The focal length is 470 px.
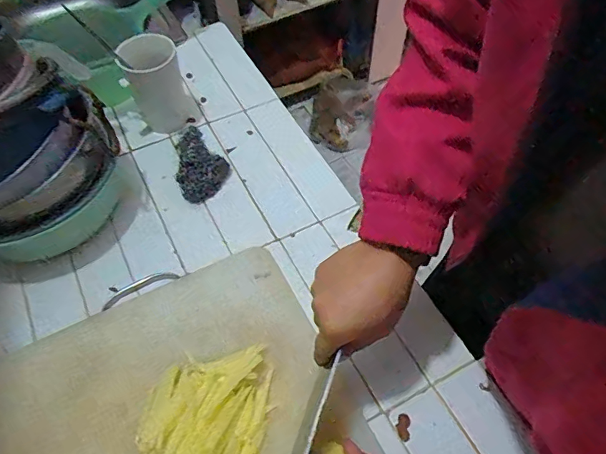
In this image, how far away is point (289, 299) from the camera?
1.794 feet

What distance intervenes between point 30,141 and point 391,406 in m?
0.460

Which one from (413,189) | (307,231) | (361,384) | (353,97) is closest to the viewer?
(413,189)

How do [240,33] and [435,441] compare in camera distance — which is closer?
[435,441]

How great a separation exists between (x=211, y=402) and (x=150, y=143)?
1.347ft

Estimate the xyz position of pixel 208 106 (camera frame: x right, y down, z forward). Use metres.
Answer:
(-0.149, -0.189, 0.742)

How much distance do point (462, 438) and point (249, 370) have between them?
0.224 metres

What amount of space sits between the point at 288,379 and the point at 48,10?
1.031 metres

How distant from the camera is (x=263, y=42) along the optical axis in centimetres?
164.7

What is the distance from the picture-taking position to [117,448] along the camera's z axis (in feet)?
1.515

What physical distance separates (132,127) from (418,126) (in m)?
0.486

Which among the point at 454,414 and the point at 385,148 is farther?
the point at 454,414

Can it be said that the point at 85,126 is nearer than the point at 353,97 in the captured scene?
Yes

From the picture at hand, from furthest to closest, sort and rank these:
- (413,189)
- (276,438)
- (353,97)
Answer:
(353,97) > (276,438) > (413,189)

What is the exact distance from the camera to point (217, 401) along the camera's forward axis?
1.465 feet

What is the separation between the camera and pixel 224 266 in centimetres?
56.7

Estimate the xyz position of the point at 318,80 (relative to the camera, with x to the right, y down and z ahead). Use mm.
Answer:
(59, -549, 1768)

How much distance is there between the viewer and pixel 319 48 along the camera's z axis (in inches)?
68.43

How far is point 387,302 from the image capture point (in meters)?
0.387

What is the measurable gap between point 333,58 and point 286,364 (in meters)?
1.486

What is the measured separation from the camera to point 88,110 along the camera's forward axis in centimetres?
52.5

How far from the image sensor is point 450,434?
476 mm

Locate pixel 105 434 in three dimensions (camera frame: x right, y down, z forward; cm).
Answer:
(-19.7, 20.8, 47.1)
